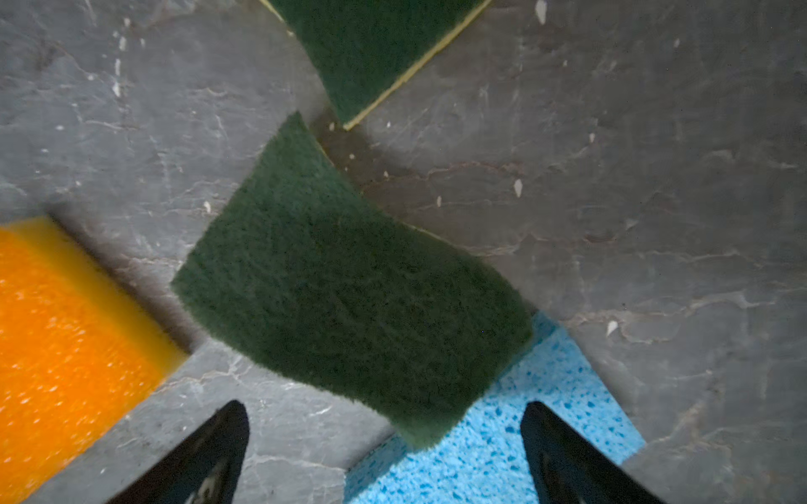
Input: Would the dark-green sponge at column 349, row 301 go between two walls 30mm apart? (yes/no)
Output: No
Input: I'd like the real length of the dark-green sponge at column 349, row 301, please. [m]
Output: Around 0.108m
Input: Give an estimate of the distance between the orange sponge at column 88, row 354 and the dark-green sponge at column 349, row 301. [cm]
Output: Around 8.9cm
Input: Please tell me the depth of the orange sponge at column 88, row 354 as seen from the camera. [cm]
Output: Around 9.4cm
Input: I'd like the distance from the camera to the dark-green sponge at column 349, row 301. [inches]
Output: Around 3.7in
